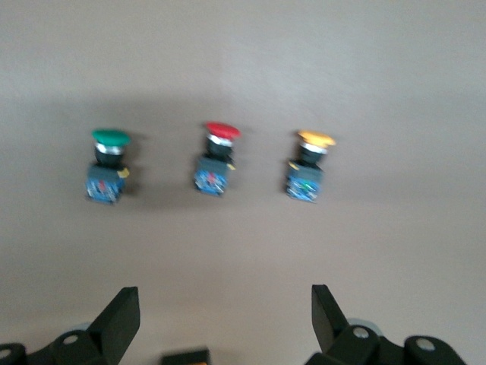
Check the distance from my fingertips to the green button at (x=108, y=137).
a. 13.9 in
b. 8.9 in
b.
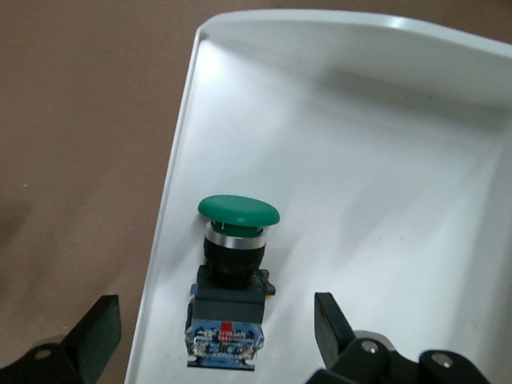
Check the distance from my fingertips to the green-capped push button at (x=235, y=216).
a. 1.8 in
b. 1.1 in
a.
